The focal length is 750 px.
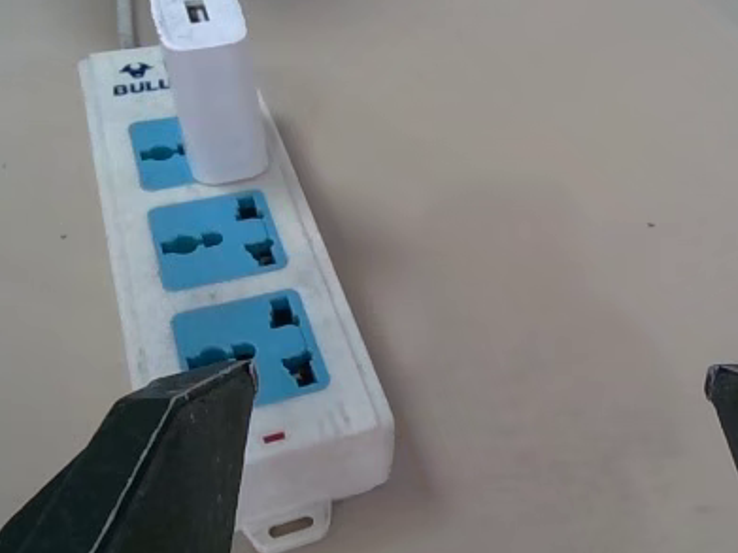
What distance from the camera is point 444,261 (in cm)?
26.3

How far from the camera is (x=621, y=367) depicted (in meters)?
0.24

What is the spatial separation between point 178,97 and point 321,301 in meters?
0.07

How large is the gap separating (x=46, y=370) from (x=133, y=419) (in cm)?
16.6

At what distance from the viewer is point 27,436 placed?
210mm

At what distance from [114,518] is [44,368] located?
17.9 cm

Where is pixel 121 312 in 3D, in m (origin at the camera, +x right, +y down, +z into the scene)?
(-0.064, 0.010, 0.200)

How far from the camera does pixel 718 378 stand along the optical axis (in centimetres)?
10.0

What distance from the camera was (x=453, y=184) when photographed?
0.958 feet

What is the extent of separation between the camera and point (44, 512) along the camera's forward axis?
0.06 m

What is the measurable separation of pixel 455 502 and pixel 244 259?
90mm

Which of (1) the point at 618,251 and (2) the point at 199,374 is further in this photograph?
(1) the point at 618,251

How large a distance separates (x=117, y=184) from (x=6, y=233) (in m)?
0.06

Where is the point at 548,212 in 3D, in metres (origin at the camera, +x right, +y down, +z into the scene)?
(0.069, -0.025, 0.285)

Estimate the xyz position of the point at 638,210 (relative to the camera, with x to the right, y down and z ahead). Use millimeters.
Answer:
(107, -26, 289)

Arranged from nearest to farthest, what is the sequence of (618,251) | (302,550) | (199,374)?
1. (199,374)
2. (302,550)
3. (618,251)

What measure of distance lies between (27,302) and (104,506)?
0.646ft

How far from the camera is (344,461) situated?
0.19m

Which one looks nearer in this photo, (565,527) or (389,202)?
(565,527)

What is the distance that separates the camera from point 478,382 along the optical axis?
23.0 centimetres

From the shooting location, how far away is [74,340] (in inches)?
9.15

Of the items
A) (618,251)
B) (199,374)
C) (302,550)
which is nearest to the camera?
(199,374)
